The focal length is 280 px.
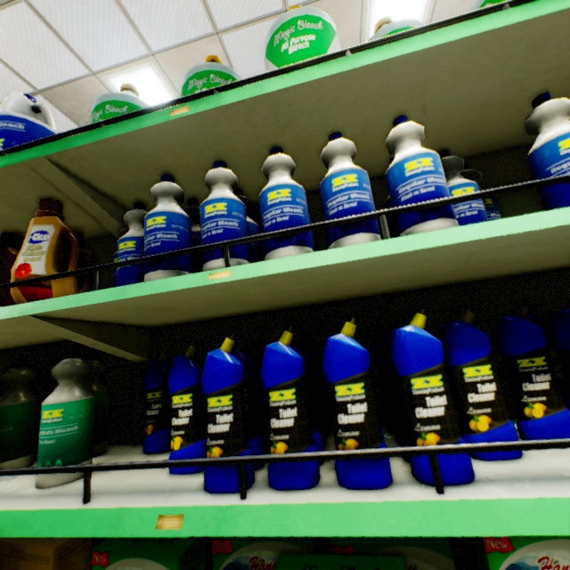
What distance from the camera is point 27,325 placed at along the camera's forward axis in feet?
3.49

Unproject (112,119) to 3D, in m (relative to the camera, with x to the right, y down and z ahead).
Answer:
(-0.65, -0.62, 1.07)

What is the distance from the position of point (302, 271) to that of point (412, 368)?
377mm

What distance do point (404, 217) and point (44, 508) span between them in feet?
4.27

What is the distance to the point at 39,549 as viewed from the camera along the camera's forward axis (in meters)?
0.98

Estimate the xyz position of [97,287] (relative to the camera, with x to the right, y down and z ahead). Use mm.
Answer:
(-617, 7, 938)

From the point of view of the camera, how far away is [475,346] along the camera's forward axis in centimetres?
82

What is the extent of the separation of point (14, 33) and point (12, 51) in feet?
0.86

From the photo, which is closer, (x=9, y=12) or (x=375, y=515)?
(x=375, y=515)

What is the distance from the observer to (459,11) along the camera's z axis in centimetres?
359

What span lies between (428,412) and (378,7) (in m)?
4.65

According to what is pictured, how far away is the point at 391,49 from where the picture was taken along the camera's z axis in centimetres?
83

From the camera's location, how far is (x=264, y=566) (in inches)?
34.7

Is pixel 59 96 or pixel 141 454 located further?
pixel 59 96

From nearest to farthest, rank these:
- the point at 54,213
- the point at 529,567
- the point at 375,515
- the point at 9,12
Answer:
1. the point at 375,515
2. the point at 529,567
3. the point at 54,213
4. the point at 9,12

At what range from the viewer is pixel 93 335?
112cm

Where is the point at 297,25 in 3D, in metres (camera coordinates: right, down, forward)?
(0.05, -0.93, 1.03)

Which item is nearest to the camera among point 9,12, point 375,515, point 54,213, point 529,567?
point 375,515

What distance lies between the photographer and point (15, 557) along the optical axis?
3.33 feet

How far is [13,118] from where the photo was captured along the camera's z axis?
50.1 inches

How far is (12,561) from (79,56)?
16.2ft

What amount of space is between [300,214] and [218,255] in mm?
288

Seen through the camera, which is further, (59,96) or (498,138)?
(59,96)
